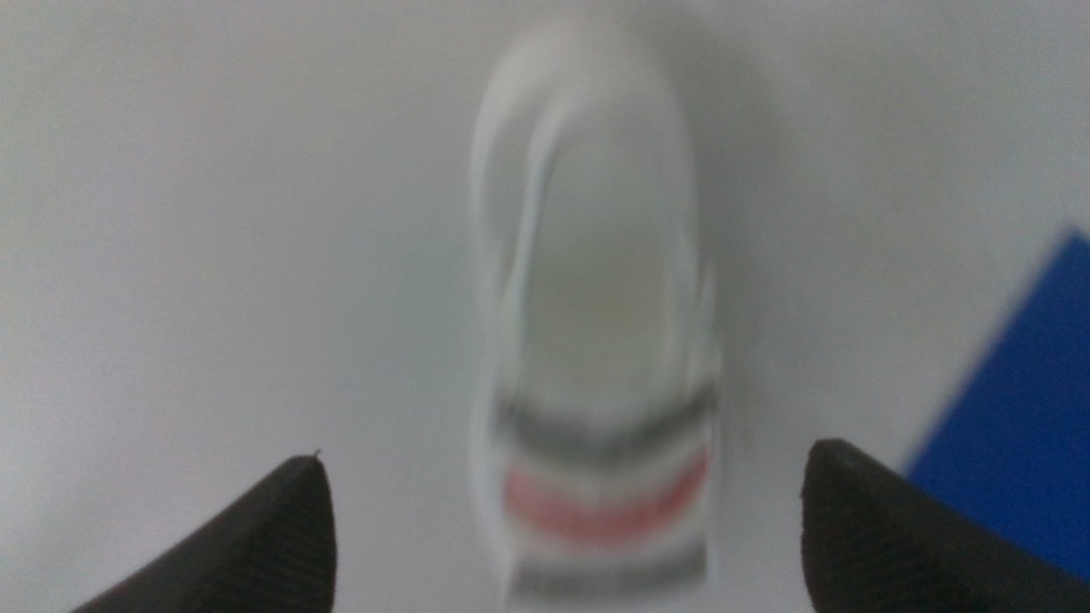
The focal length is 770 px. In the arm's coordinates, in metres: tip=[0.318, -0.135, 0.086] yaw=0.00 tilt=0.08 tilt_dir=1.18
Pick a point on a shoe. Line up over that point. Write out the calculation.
Shoe: at (595, 322)
Spot straight below the gripper: (558, 357)
Gap right in the image ≈ 0.009 m
Gap up in the image ≈ 0.007 m
Image right, in the arm's axes = (cos(yaw), sin(yaw)) = (cos(0.00), sin(0.00)) = (1.000, 0.000)
Image up, in the arm's axes = (-sin(yaw), cos(yaw)) = (0.000, 1.000)
Move = gap right · image right + gap up · image up = 0.009 · (1.000, 0.000) + 0.007 · (0.000, 1.000) = (0.009, 0.007) m
Target = tip + move = (0.318, -0.135) + (0.009, 0.007) = (0.327, -0.128) m
Length of the move = √(0.009² + 0.007²) = 0.011 m
Lined up before moving (within 0.02 m)? 0.011 < 0.02, so yes
